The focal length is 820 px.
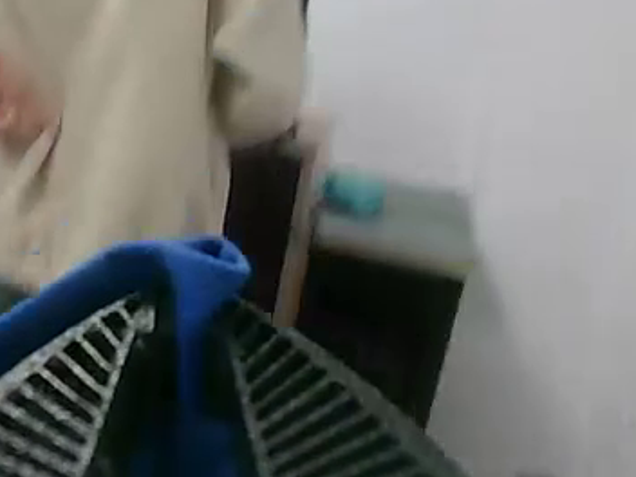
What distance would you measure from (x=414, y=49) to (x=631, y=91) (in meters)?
0.355

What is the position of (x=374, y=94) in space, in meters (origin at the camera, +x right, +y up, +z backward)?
(0.105, 0.262, -1.500)

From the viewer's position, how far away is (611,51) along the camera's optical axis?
1.358 metres

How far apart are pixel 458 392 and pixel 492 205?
1.183ft

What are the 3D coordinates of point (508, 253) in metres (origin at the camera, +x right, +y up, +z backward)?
(0.330, -0.024, -1.487)

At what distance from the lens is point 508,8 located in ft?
4.577

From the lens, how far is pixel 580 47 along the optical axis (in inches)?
53.99

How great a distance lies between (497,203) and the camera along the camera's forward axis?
147.4 cm

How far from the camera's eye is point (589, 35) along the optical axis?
136.3 cm

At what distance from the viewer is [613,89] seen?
1369 mm

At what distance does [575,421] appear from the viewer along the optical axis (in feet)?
4.938

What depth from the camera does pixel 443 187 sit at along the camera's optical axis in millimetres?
1498

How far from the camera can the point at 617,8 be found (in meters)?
1.341

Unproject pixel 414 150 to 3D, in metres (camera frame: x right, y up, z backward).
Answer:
(0.174, 0.159, -1.501)
